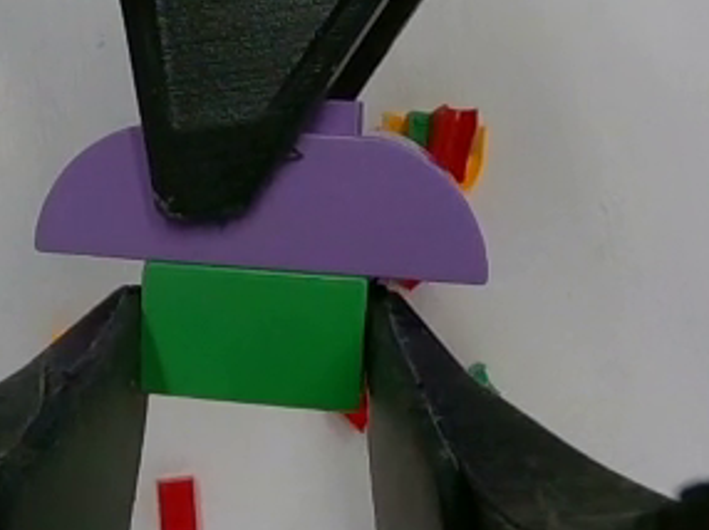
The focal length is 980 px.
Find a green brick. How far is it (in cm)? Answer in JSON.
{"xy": [266, 338], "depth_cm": 13.9}
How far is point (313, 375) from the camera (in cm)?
13.9
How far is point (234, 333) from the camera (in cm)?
13.9
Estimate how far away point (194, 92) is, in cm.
13.0
